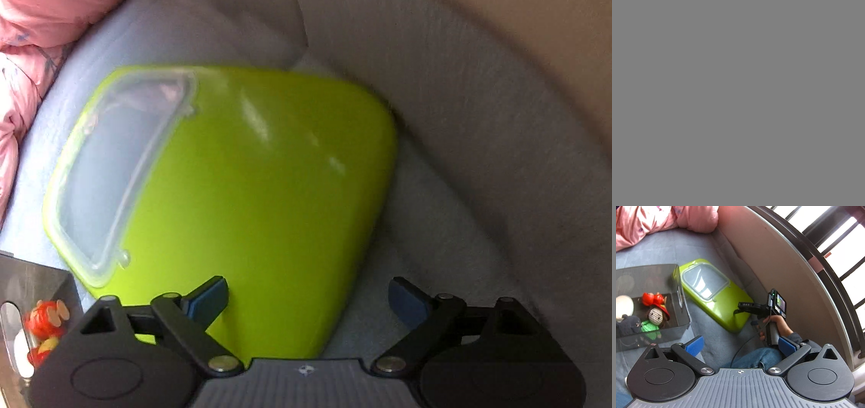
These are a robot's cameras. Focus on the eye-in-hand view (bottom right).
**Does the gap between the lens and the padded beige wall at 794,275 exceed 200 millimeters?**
yes

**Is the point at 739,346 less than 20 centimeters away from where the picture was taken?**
no

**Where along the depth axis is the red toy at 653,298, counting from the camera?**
30.3 centimeters

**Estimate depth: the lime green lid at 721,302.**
49.6 centimeters

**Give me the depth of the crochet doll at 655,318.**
27.2 centimeters

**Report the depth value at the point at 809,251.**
42.1 centimeters

